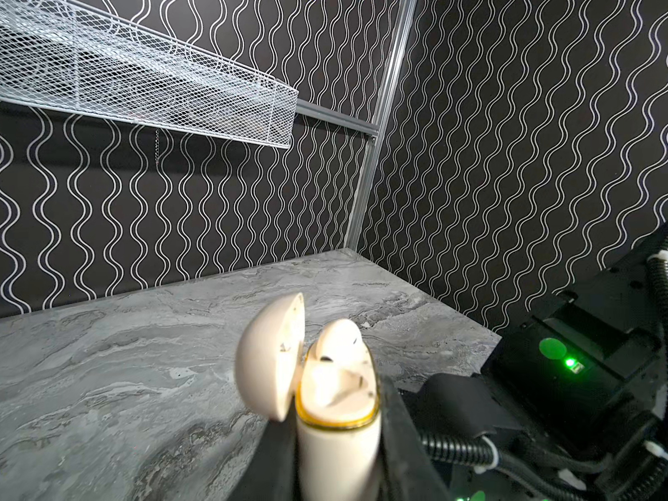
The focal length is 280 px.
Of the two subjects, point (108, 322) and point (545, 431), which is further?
point (108, 322)

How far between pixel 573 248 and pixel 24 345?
1001 millimetres

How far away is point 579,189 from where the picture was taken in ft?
1.95

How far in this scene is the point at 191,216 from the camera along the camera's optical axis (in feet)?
2.03

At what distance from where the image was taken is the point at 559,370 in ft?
0.59

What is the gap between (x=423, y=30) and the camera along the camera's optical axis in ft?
2.62

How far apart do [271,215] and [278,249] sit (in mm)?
108

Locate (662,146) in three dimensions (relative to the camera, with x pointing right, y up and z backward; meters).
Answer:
(0.625, 0.184, -0.501)

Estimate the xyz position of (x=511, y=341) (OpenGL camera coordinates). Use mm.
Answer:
(134, -64, -210)

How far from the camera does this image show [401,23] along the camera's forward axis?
818mm

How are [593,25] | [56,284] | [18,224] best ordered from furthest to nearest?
[593,25] → [56,284] → [18,224]

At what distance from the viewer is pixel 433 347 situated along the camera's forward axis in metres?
0.61

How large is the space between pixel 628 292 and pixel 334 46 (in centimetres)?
77.5

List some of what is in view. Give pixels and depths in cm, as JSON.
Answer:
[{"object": "cream charging case", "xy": [339, 433], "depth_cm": 6.6}]

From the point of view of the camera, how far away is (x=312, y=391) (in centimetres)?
7.3

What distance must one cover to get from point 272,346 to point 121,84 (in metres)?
0.43

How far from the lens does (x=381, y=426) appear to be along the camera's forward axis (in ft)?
0.25

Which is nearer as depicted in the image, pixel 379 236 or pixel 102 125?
pixel 102 125
